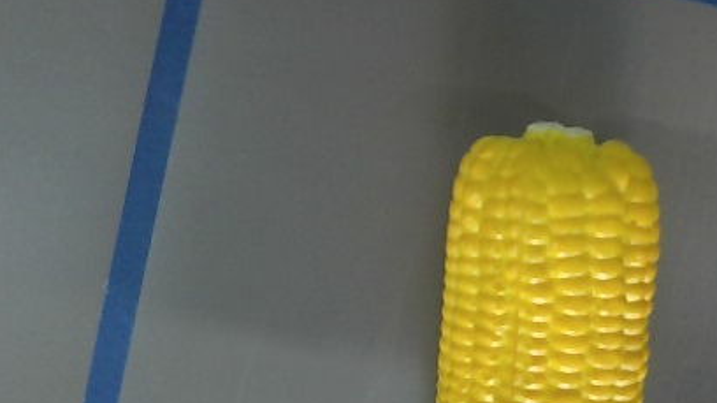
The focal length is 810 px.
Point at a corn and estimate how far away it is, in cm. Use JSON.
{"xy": [554, 210], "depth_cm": 17.6}
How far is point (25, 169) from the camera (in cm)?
22.6
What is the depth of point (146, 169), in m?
0.224
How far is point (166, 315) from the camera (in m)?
0.226
